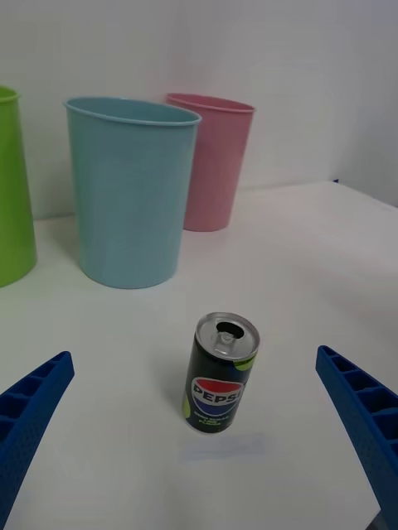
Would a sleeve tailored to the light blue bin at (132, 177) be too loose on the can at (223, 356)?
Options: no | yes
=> yes
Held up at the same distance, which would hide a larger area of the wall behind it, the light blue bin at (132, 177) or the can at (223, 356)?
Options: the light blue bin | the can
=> the light blue bin
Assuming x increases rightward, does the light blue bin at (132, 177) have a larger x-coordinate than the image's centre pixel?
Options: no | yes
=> no
